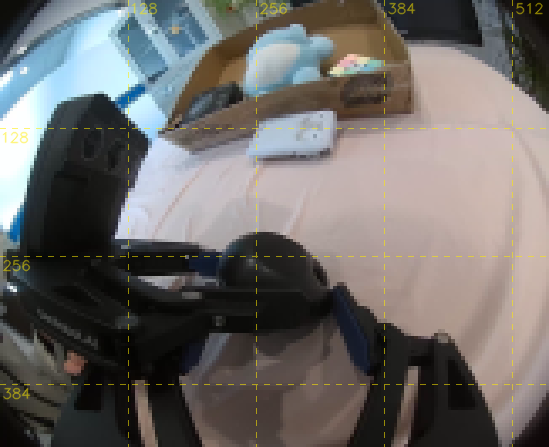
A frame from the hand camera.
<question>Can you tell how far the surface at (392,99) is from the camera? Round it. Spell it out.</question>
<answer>nineteen centimetres</answer>
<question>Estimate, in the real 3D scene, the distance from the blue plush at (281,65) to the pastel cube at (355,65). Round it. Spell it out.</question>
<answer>ten centimetres</answer>
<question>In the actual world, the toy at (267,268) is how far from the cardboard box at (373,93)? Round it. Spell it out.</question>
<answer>twenty-three centimetres</answer>
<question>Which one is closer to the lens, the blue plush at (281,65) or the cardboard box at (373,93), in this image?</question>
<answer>the cardboard box</answer>
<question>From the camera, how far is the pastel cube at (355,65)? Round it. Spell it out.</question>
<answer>nineteen centimetres</answer>
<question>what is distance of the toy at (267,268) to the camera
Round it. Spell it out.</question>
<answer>nine centimetres</answer>
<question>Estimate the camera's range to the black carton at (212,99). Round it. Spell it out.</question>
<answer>thirty-one centimetres</answer>
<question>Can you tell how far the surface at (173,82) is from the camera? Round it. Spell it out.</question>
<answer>one hundred eight centimetres</answer>
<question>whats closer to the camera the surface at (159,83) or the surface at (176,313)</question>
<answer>the surface at (176,313)</answer>
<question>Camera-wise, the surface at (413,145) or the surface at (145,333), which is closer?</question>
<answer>the surface at (145,333)</answer>
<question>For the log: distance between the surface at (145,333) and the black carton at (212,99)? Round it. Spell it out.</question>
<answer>thirty-eight centimetres</answer>
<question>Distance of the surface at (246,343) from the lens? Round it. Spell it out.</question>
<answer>thirteen centimetres</answer>
